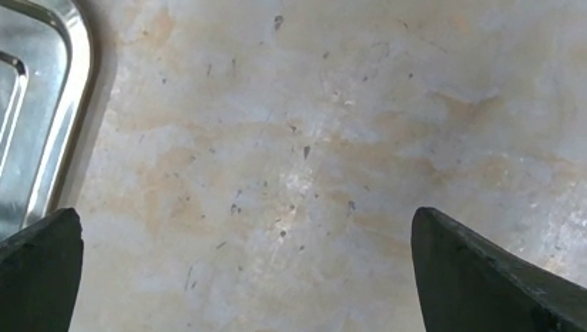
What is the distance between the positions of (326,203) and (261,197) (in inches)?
1.15

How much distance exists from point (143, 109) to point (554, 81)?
0.575ft

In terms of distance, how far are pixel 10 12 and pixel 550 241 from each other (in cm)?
26.6

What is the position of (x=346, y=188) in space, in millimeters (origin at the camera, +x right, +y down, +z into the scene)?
(22, 9, 260)

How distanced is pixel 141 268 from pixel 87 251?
0.030m

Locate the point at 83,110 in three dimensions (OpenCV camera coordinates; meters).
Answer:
(-0.101, -0.027, 0.289)

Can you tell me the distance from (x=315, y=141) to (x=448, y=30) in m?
0.070

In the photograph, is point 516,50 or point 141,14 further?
point 141,14

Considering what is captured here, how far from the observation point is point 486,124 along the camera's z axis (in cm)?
24.4

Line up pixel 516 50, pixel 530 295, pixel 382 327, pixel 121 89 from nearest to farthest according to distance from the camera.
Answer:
pixel 530 295 → pixel 516 50 → pixel 382 327 → pixel 121 89

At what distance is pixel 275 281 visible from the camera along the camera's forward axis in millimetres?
272

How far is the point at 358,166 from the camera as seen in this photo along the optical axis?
0.258 metres

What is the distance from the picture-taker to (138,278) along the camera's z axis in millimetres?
290

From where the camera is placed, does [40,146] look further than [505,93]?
Yes

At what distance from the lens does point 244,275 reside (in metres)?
0.275

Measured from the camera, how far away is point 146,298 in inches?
11.39

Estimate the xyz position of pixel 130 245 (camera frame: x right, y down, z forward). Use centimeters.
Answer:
(-7.8, 3.8, 29.0)

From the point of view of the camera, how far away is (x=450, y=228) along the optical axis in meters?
0.128

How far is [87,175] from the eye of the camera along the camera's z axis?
0.963 feet

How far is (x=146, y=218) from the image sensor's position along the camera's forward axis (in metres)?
0.287

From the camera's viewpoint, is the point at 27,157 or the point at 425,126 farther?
the point at 27,157

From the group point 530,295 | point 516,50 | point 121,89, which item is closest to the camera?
point 530,295

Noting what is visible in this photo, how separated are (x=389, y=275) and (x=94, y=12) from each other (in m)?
0.181
